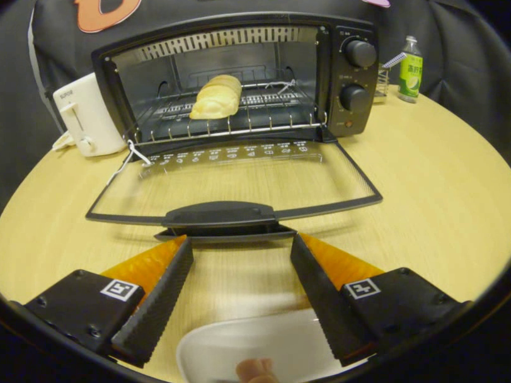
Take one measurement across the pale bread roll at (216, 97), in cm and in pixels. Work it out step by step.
Real span ≈ 4.6 cm
Opposite edges: (196, 97), (241, 97)
Apparent span = 241 - 196 = 45 px
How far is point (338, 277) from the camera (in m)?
0.080
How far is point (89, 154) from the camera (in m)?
0.284
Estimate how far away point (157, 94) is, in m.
0.301
